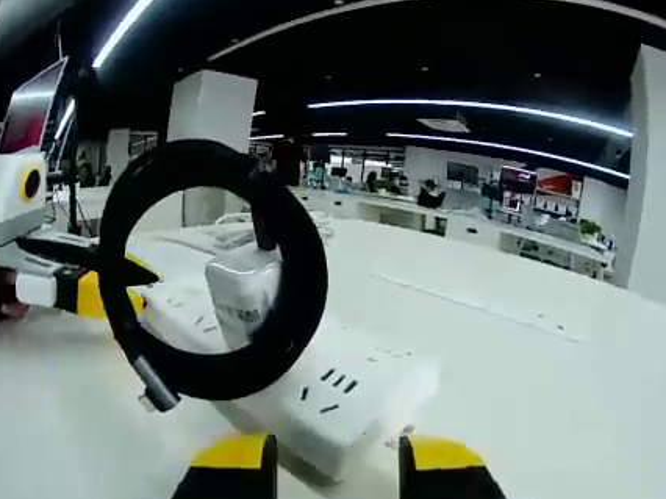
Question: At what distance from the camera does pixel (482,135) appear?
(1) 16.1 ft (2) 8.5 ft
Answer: 1

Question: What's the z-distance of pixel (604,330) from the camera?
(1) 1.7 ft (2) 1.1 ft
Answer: 2

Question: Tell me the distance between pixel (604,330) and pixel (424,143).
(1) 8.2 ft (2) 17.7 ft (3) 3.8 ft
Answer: 2

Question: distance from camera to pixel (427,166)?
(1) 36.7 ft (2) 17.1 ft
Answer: 2

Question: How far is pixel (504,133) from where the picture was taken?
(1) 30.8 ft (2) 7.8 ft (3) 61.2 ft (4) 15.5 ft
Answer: 4

